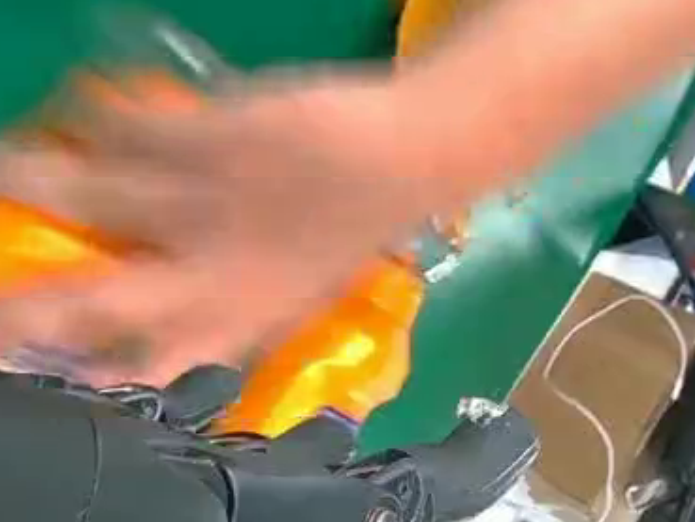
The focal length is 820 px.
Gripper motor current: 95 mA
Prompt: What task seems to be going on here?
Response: A person seems to be reaching for or handing over a shiny orange item near the robot's gripper.

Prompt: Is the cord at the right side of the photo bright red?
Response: No, the cord at the right is white.

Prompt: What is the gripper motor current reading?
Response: The gripper motor current is 95 mA.

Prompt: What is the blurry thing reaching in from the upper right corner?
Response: It is a person's bare arm and hand.

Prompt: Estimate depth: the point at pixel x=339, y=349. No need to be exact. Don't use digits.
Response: four hundred thirty-seven millimetres

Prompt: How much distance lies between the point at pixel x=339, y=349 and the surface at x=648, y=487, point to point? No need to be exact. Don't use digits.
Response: five hundred thirteen millimetres

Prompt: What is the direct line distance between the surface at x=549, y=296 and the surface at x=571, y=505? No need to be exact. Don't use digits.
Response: one hundred ninety-three millimetres

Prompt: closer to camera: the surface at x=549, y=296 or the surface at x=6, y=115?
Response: the surface at x=6, y=115

